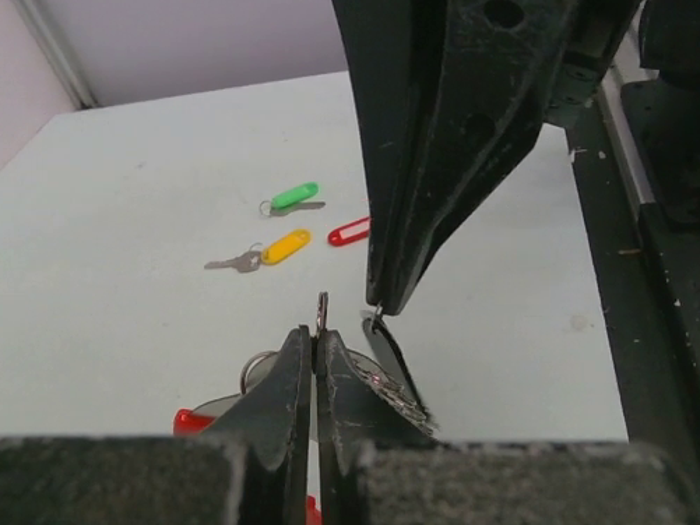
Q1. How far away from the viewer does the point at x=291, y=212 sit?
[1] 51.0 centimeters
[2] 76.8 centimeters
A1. [1]

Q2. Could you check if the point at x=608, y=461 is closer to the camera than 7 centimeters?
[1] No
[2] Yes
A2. [2]

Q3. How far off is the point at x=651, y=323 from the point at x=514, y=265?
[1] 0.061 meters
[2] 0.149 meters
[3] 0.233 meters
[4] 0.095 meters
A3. [4]

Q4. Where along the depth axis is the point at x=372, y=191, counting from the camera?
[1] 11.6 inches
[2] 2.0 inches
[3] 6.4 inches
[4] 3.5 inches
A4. [3]

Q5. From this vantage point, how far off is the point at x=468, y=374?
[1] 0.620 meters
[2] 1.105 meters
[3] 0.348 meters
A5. [3]

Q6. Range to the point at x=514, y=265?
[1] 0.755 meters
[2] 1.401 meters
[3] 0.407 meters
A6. [3]

